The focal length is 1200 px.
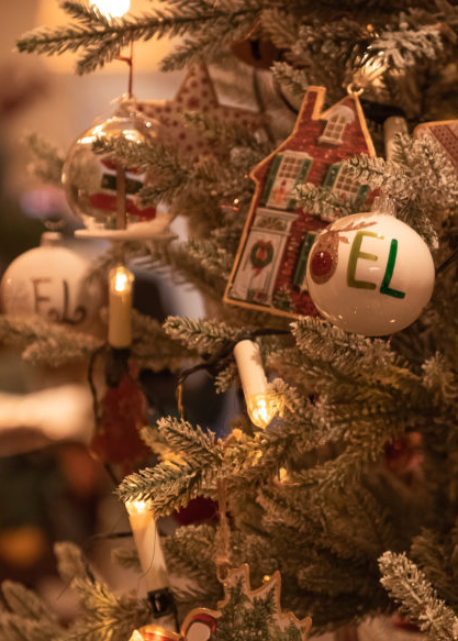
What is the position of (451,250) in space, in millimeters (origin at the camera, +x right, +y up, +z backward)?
(158, 50, -849)

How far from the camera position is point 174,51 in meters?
0.95

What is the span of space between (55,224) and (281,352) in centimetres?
36

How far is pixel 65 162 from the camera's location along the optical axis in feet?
3.26

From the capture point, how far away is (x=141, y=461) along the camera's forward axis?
1.02 meters

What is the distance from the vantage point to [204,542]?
920 mm

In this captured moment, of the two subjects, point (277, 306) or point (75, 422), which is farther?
point (75, 422)

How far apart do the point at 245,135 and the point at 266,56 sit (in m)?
0.09

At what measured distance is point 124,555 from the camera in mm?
1006

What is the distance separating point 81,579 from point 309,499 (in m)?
0.20

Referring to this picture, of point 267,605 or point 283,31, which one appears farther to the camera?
point 283,31

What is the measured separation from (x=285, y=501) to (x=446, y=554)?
0.41 feet

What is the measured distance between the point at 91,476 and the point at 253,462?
2.91 m

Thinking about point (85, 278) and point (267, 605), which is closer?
point (267, 605)

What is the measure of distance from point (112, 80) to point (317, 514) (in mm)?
4854

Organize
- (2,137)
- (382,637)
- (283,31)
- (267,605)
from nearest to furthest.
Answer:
(267,605), (283,31), (382,637), (2,137)

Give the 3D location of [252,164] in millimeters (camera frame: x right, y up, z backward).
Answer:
(18, 119, -925)

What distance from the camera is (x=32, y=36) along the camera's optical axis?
0.89m

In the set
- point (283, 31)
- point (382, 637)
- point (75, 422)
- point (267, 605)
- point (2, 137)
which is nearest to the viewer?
point (267, 605)

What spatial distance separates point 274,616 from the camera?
30.4 inches

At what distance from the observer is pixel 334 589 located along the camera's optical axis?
915mm

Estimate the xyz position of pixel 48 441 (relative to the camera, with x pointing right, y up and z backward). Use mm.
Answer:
(-512, -344, -3441)

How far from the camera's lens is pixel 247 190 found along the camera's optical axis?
93 centimetres
